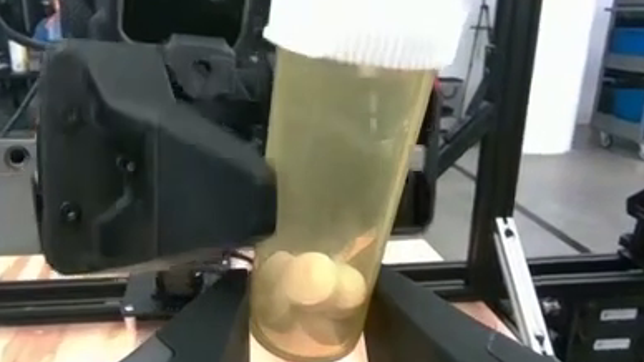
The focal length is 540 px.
Operator: Tell me the distance from the camera to the surface at [351, 9]. Answer in a sentence.
Robot: The range from the camera to the surface at [351, 9] is 0.07m.
Operator: Estimate the distance that separates the surface at [616, 39] and the surface at [329, 173]. Answer in a sentence.
Robot: The Euclidean distance from the surface at [616, 39] to the surface at [329, 173] measures 5.78m.
Operator: How far does the surface at [351, 9] sit from the bottle at [347, 191]? Answer in a sentence.
Robot: distance from the bottle at [347, 191] to the surface at [351, 9] is roughly 0.03m
Operator: From the viewpoint of this shot, is the surface at [156, 150] under 0.28m away?
Robot: yep
Operator: i need the depth for the bottle at [347, 191]
Tell me briefly.
Robot: The depth at the bottle at [347, 191] is 0.08m.
Operator: quick q: the surface at [543, 201] farther from cam than the surface at [586, 105]?
Robot: nope
Operator: How far from the camera would you say the surface at [329, 173] is? Answer in a sentence.
Robot: From where the picture was taken, the surface at [329, 173] is about 0.08m away.
Operator: I need to know which of the surface at [616, 39] and the surface at [306, 304] is farther from the camera. Answer in a sentence.
Robot: Depth comparison of the surface at [616, 39] and the surface at [306, 304]: the farther is the surface at [616, 39].
